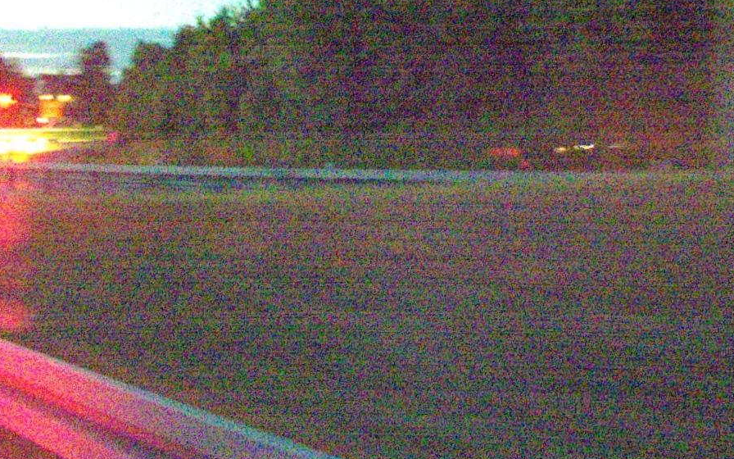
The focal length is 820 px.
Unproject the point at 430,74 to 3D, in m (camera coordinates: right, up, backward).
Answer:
(2.36, 5.63, -30.48)

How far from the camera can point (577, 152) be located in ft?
84.1

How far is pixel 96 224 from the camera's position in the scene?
8.09 metres

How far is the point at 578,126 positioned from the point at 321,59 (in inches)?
468

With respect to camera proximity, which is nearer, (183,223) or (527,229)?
(527,229)

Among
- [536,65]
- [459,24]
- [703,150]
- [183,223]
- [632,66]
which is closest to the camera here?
[183,223]

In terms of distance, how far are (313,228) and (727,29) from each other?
25.1 meters

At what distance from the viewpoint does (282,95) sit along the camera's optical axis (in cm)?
4121

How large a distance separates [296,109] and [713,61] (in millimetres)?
17505

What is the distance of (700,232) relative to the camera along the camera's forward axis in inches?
189

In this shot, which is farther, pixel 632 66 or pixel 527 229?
pixel 632 66

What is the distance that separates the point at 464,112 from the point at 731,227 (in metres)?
25.7

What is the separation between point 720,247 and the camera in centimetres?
461

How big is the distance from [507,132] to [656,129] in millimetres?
4979

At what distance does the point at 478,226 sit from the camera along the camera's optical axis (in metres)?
5.49

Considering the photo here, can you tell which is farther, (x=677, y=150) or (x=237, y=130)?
(x=237, y=130)

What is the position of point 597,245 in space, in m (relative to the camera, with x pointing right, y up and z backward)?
(1.35, -0.08, -4.98)

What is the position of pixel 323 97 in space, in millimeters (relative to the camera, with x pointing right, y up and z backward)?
(-1856, 5576, -34914)

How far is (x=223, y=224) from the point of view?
696 cm

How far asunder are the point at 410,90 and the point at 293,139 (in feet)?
31.5

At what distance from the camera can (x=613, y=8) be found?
28322mm

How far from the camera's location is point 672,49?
1122 inches

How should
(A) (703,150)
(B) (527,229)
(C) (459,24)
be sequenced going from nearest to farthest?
(B) (527,229)
(A) (703,150)
(C) (459,24)
